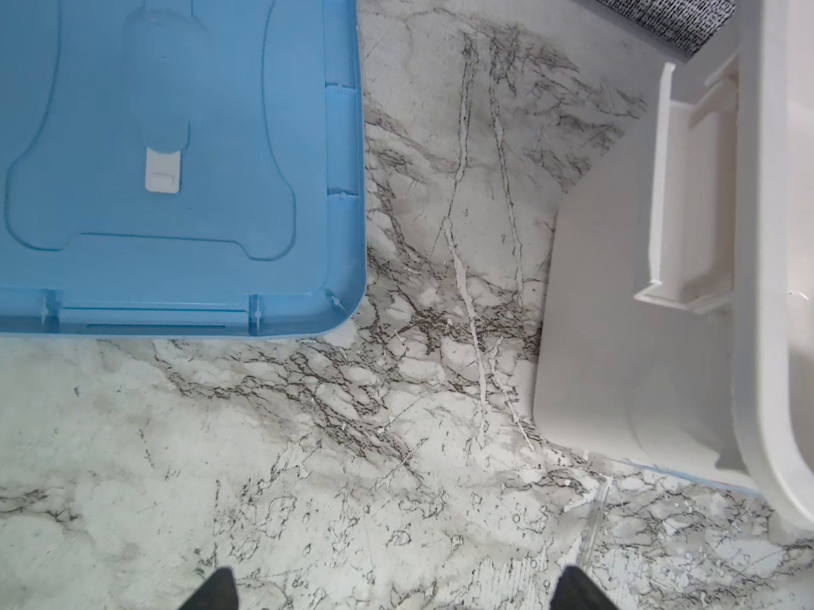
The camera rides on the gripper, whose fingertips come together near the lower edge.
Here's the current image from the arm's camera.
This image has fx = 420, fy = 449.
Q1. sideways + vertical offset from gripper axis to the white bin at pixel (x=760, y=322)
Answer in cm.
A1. You'd move 12.3 cm to the right and 3.5 cm up.

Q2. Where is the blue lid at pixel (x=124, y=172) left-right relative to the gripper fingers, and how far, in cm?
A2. My estimate is 15.7 cm to the left.

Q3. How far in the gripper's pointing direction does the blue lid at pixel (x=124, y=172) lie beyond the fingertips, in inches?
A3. 8.2 in or so.

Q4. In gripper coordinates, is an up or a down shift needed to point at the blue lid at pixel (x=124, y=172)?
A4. In the gripper's own frame, the vertical direction toward the blue lid at pixel (x=124, y=172) is up.

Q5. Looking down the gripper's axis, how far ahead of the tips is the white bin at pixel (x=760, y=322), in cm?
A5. Approx. 6.5 cm.

